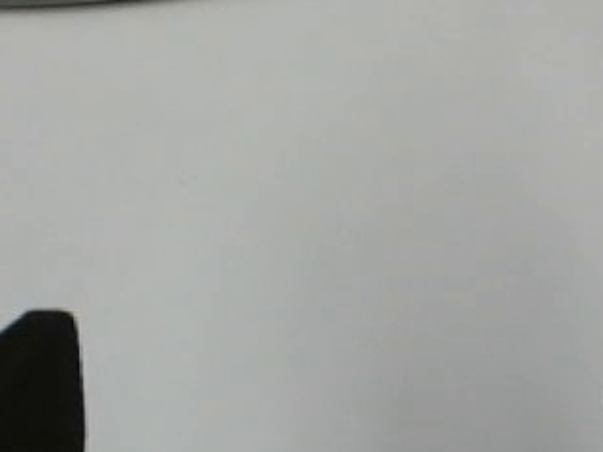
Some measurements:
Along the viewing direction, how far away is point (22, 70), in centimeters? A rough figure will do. Around 44 centimeters.
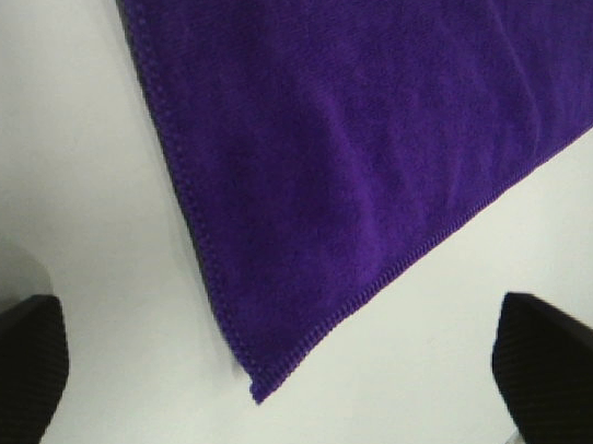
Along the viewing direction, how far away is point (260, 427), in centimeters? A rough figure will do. Around 17 centimeters.
